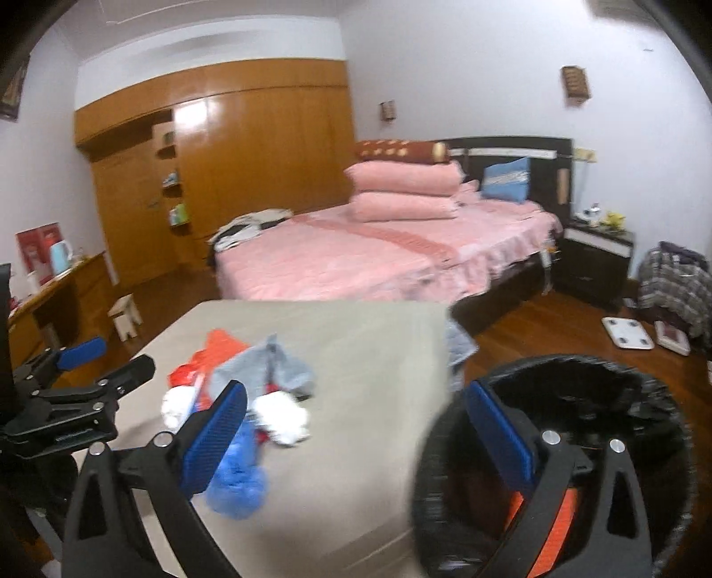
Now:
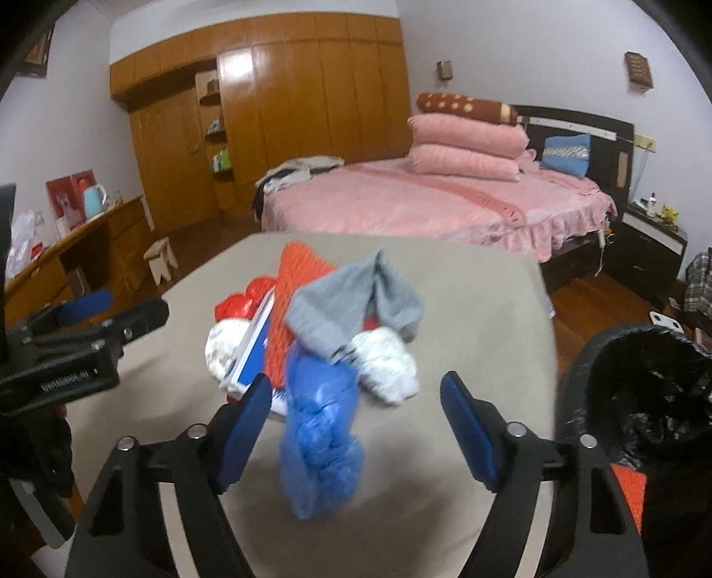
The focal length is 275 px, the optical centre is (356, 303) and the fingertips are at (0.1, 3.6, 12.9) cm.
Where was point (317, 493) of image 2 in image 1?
[226, 502]
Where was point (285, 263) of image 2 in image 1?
[209, 346]
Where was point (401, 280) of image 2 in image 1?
[291, 354]
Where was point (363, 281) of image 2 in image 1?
[263, 357]
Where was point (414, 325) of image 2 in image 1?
[308, 386]
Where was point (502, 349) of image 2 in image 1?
[384, 399]
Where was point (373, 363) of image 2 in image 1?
[268, 417]
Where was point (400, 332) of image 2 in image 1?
[295, 393]
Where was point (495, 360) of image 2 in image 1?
[375, 409]
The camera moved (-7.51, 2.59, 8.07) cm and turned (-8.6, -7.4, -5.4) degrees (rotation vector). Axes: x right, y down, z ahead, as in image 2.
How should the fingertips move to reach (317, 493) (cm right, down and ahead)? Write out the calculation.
In image 1: (226, 502)
Lens distortion: too large to triangulate
Depth by eye ~ 12.4 cm
Right of the camera ~ -2.2 cm
Down from the camera ~ 10.5 cm
From the fingertips = (right, down, depth) - fingertips = (-2.2, 10.5, 12.4) - (0.1, 3.6, 12.9) = (-2.3, 6.9, -0.5) cm
Between the fingers? no
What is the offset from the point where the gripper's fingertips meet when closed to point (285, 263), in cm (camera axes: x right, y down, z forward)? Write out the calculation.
In image 1: (209, 346)
Lens distortion: too large to triangulate
Depth by eye ~ 22.5 cm
Right of the camera ~ -5.9 cm
Down from the camera ~ -3.4 cm
From the fingertips = (right, down, depth) - fingertips = (-5.9, -3.4, 22.5) - (0.1, 3.6, 12.9) = (-6.0, -7.0, 9.6) cm
Between the fingers? no
